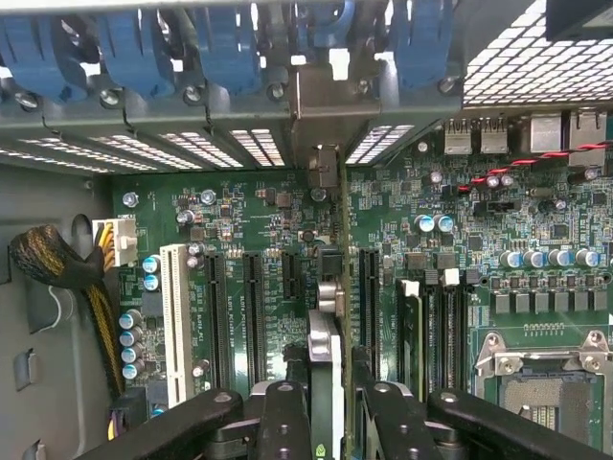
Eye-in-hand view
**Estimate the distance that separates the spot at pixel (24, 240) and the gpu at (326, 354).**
12 centimetres

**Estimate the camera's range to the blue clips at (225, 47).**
8 centimetres

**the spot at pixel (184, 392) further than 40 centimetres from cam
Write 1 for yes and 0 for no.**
0

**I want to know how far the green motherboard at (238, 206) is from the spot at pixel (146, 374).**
10 centimetres

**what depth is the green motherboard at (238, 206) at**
20 centimetres

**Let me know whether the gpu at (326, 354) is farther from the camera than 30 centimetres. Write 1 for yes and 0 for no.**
0

